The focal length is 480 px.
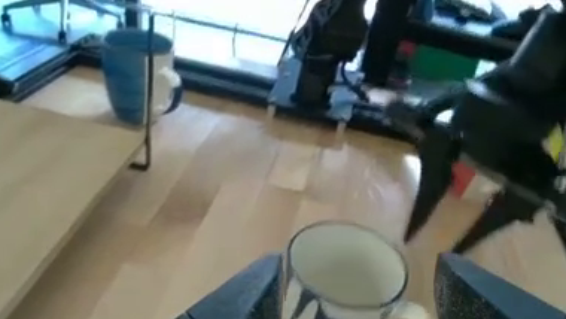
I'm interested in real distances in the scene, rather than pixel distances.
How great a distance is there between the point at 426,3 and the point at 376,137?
0.506 meters

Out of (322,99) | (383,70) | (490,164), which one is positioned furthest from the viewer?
(383,70)

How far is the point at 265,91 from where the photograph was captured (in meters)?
0.757

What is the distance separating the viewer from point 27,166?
467 millimetres

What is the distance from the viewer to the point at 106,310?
0.395 m

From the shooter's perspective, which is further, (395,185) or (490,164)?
(395,185)

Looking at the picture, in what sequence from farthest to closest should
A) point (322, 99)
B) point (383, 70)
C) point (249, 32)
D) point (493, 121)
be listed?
point (249, 32)
point (383, 70)
point (322, 99)
point (493, 121)

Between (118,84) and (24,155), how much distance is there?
0.539ft

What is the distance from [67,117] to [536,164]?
0.473 metres

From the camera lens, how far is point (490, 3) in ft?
4.158

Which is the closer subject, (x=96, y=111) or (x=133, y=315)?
(x=133, y=315)

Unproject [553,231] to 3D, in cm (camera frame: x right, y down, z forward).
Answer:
(35.0, 9.3, 59.7)

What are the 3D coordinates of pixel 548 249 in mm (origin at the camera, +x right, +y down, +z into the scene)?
(325, 110, 564)

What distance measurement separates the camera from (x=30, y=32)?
115.77 inches

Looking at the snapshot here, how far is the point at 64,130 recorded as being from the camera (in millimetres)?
526

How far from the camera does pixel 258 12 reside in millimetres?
3356

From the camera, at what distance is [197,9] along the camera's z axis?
3311 millimetres

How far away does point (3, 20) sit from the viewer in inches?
119.00

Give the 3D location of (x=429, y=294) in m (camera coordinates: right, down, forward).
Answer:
(0.146, 0.134, 0.464)

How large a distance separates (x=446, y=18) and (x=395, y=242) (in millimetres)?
792

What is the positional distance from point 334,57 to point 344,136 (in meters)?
0.116

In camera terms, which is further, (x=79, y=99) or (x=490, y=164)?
(x=79, y=99)

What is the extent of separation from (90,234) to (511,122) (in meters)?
0.380
